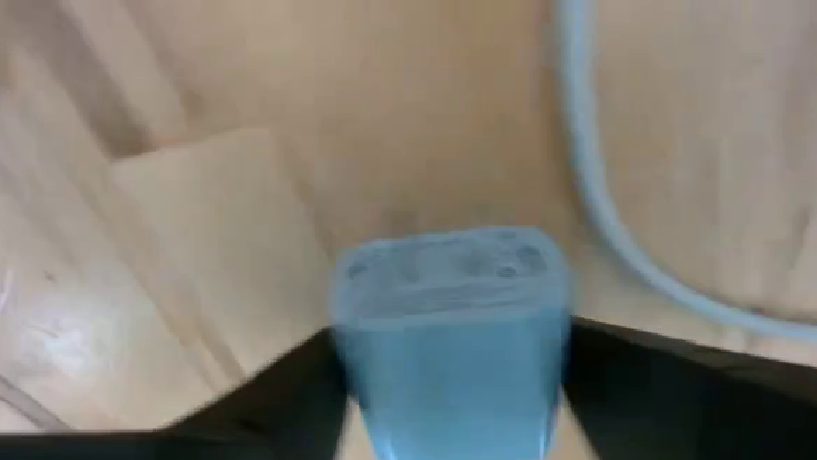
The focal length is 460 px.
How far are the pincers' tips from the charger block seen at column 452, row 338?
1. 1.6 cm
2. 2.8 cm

2

